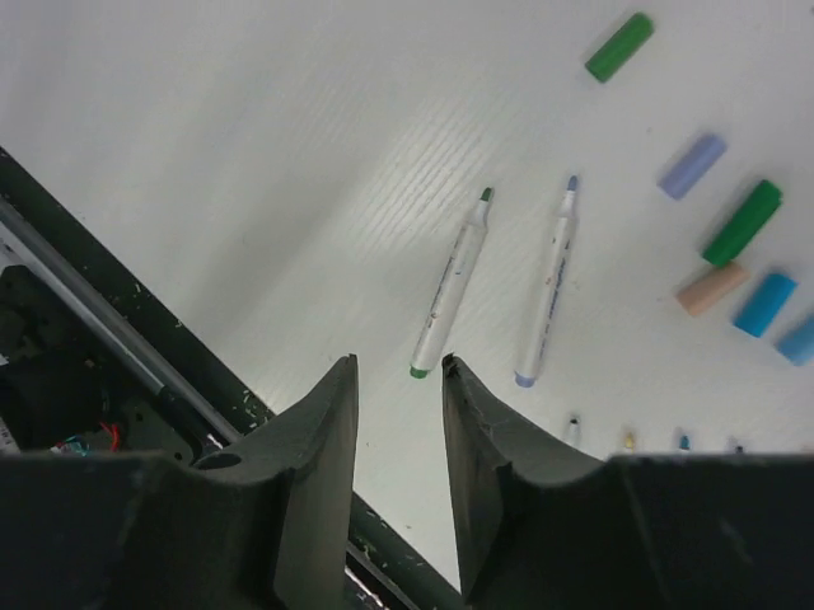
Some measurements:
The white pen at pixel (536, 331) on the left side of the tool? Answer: No.
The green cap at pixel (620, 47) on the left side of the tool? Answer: No.
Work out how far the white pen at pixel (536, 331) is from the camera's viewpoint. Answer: 26.3 cm.
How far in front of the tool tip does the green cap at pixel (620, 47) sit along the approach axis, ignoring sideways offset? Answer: 15.7 cm.
